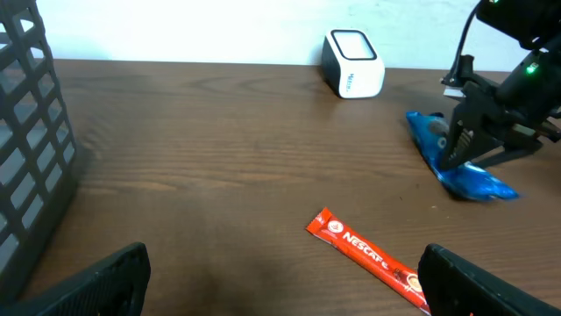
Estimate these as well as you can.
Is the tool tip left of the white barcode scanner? Yes.
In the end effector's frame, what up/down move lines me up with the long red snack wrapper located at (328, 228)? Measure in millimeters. Down by 114 mm.
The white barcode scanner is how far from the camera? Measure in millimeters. ~481 mm.
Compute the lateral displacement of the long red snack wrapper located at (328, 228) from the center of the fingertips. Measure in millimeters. Right by 46 mm.
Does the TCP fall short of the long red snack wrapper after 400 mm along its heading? No.
